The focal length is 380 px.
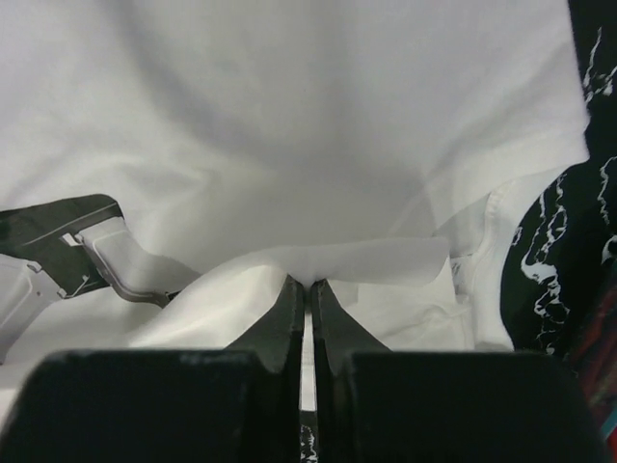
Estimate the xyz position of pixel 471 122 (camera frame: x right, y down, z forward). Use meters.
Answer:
(0.077, -0.054, 0.182)

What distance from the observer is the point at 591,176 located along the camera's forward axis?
0.209 m

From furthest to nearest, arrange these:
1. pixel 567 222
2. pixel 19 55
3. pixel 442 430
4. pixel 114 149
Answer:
pixel 567 222, pixel 114 149, pixel 19 55, pixel 442 430

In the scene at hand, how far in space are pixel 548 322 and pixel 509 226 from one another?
0.116m

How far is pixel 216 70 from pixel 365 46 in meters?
0.065

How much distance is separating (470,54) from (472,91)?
16 millimetres

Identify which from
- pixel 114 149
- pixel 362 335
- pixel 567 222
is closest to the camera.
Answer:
pixel 362 335

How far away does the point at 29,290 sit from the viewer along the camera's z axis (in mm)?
208

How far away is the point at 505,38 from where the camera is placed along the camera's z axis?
0.530 ft

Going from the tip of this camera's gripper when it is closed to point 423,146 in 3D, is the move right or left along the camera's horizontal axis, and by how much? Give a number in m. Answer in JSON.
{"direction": "right", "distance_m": 0.057}

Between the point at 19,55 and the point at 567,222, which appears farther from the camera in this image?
the point at 567,222

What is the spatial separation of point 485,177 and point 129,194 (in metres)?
0.182

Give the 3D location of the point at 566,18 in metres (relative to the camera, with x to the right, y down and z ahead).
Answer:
(0.108, -0.092, 0.159)

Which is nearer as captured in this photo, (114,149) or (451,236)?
(114,149)

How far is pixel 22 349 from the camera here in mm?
228

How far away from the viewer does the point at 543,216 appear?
0.222 metres

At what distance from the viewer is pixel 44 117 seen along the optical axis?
161mm

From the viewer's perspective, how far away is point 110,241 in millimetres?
198

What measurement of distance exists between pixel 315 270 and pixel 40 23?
0.465 ft

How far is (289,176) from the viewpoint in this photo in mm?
191

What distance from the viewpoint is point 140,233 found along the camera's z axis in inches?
7.82

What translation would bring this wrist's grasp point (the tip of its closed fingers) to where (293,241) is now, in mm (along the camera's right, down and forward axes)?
(-9, -16, 61)

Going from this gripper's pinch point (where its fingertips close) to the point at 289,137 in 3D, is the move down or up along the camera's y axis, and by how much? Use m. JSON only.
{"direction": "up", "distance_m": 0.066}

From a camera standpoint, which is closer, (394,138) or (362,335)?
(362,335)

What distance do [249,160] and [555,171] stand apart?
0.525ft

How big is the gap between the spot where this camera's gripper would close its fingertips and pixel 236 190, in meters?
0.071

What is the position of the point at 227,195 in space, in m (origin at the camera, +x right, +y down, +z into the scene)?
(-0.044, -0.021, 0.193)
